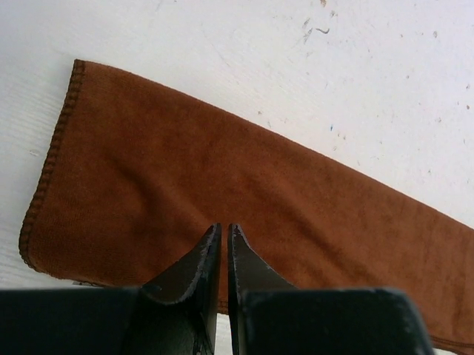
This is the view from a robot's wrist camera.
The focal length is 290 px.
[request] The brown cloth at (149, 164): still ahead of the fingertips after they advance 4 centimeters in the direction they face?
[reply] yep
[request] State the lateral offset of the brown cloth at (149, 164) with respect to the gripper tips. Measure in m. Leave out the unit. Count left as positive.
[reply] 0.052
